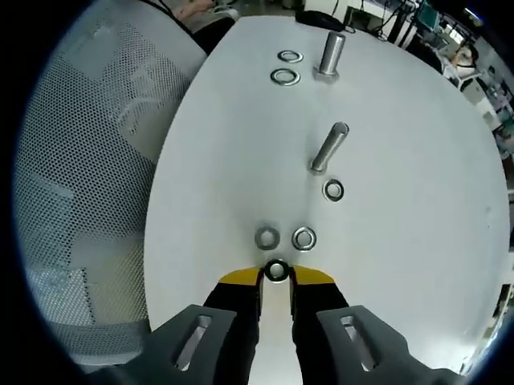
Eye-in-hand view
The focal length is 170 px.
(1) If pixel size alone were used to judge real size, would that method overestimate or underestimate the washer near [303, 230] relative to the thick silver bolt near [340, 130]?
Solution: Underestimate.
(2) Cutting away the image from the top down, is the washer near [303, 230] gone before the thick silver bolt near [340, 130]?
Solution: No.
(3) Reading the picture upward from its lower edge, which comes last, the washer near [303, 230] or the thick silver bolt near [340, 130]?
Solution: The thick silver bolt.
